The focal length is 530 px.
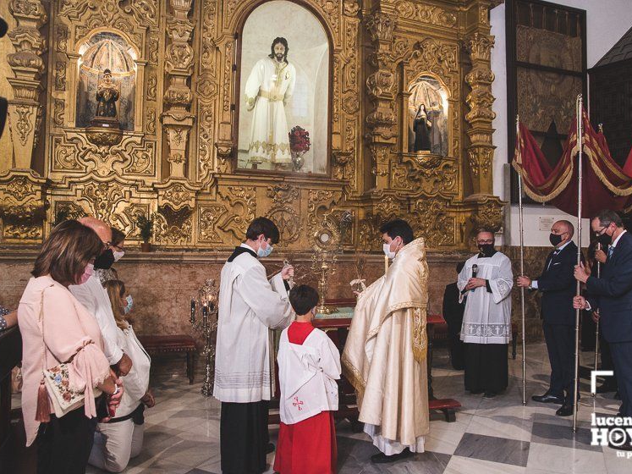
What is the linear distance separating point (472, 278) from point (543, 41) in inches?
236

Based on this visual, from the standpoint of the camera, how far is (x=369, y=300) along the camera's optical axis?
4.21 metres

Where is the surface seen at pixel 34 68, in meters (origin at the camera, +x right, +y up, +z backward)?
(-3.56, 2.12, -6.81)

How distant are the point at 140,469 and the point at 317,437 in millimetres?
1474

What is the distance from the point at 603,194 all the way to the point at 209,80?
5.41 meters

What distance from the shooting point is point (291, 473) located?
3.62 m

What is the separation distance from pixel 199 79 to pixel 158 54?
0.66 metres

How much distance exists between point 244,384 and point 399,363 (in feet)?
3.83

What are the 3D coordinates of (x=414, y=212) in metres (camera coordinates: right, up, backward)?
(1.62, 0.40, -8.73)

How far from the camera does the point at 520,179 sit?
6.06 meters

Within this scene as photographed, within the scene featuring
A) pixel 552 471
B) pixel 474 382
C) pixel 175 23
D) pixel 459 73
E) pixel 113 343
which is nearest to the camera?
pixel 113 343

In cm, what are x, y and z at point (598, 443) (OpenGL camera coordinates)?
(247, -180, -460)

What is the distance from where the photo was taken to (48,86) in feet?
23.5

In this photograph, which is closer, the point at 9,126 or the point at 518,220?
the point at 9,126

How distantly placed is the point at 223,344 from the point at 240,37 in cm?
555

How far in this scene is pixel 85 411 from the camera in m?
2.61

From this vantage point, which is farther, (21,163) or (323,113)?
(323,113)

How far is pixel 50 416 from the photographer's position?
8.83 feet

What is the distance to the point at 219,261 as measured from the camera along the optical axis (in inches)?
292

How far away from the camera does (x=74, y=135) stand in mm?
7234

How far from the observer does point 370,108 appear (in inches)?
340

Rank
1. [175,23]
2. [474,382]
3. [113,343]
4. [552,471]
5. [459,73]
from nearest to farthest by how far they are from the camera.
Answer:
[113,343] → [552,471] → [474,382] → [175,23] → [459,73]

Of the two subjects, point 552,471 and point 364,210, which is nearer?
point 552,471
